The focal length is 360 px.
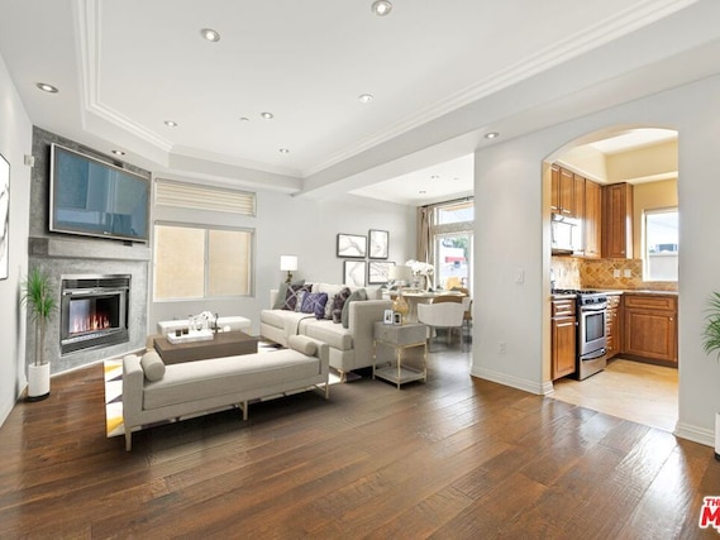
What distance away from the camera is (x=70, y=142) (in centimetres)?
409

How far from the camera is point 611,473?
2204 mm

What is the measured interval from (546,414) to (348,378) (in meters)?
1.96

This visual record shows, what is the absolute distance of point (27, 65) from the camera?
260cm

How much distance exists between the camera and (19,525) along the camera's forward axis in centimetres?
166

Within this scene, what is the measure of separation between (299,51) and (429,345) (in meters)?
4.50

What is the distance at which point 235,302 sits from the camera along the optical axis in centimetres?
621

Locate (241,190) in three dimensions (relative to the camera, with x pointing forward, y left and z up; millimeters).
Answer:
(6262, 2100, 1403)

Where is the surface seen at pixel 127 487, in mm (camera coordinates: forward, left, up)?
(1963, 1293, -1208)

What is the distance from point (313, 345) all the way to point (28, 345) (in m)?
3.03

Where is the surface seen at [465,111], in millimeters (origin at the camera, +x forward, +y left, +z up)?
(3622, -1059, 1597)

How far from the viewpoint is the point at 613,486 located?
81.6 inches

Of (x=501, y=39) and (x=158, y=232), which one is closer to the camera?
(x=501, y=39)

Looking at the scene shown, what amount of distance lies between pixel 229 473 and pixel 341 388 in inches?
65.4

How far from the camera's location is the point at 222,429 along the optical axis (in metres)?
2.72

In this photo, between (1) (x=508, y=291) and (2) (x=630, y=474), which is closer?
(2) (x=630, y=474)

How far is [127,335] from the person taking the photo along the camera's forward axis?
4.99 metres

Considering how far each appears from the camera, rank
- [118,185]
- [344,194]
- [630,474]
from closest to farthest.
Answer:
1. [630,474]
2. [118,185]
3. [344,194]

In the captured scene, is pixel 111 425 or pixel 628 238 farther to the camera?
pixel 628 238

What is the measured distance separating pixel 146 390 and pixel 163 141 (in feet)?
12.7

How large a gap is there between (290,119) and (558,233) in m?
3.57

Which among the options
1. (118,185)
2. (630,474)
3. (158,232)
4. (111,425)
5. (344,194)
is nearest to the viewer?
(630,474)

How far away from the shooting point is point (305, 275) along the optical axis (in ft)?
23.2
